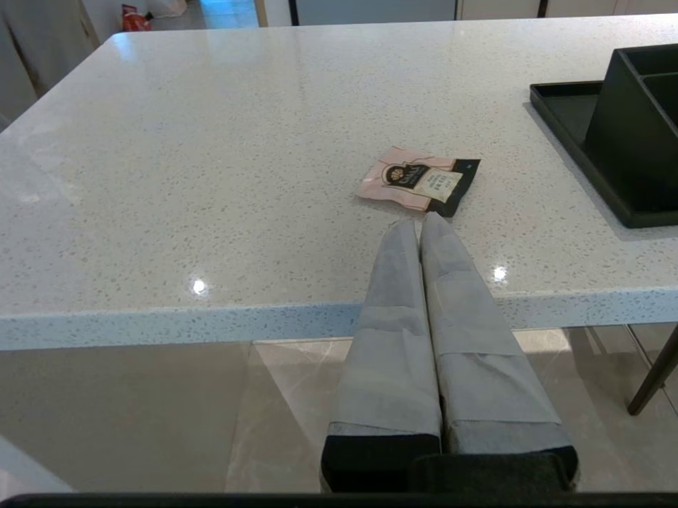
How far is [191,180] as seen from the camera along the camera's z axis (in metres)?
0.43

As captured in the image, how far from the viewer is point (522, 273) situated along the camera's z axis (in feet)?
1.05

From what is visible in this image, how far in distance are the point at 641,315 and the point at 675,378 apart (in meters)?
1.13

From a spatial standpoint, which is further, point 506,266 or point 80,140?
point 80,140

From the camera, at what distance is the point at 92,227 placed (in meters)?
0.39

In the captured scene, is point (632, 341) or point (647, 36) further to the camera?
point (632, 341)

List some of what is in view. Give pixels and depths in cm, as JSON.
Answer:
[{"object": "sachet", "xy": [417, 180], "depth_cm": 40.0}]

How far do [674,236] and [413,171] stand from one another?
216mm

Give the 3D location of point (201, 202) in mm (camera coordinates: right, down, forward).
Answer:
(-117, -44, 405)

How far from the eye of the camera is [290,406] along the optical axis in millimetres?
1225

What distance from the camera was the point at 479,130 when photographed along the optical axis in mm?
471

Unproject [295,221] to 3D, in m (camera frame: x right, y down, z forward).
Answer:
(-0.035, -0.026, 0.377)

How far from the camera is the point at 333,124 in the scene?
497 mm

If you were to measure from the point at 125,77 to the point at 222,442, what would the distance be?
77.9 cm

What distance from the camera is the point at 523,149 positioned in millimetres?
441

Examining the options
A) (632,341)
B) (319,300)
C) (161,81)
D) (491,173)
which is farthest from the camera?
(632,341)

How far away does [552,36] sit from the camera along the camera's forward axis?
65.6cm

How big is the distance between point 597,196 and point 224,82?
454mm
